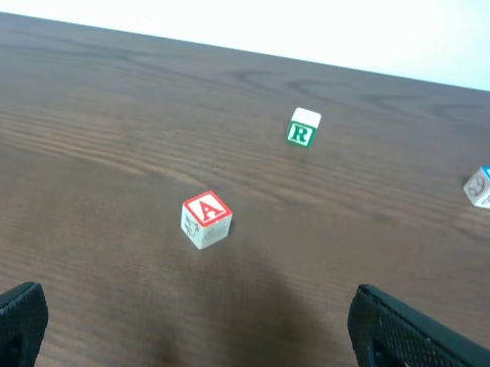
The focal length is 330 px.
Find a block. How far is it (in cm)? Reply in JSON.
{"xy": [207, 213], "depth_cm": 26.2}
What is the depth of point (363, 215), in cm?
31.6
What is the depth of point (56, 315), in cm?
22.4
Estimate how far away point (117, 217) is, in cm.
28.9
